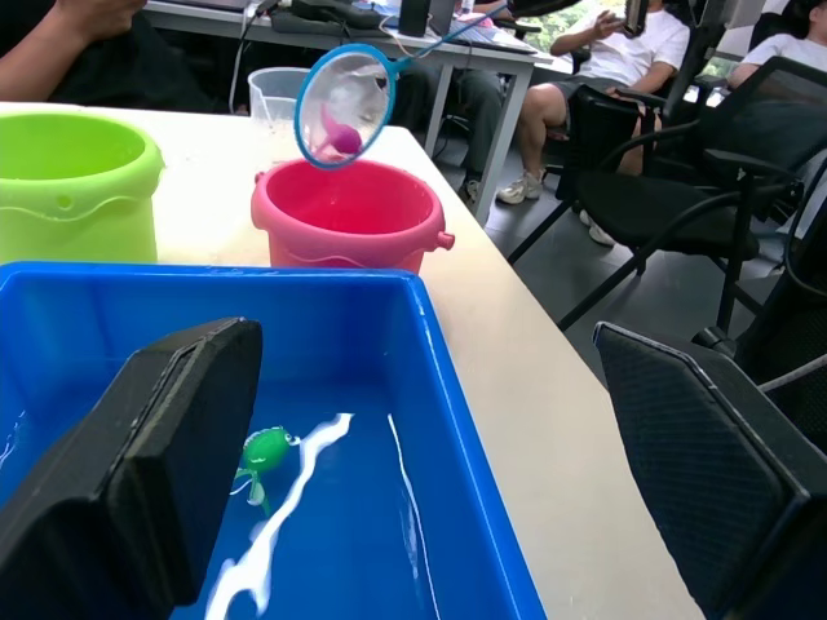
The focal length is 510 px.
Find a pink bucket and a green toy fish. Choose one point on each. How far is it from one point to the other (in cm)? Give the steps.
Pink bucket: pixel (366, 213), depth ≈ 35.7 cm
Green toy fish: pixel (265, 446), depth ≈ 21.3 cm
Gap in the image plane ≈ 12.9 cm
Depth gap = 35.7 - 21.3 = 14.4 cm
Distance = √(gap in the image plane² + depth gap²) = √(12.9² + 14.4²) = 19.3 cm
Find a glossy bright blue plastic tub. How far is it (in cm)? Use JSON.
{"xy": [354, 345], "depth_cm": 26.3}
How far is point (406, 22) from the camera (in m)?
1.07
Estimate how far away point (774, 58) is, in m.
1.44
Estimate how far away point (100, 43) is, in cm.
84.1
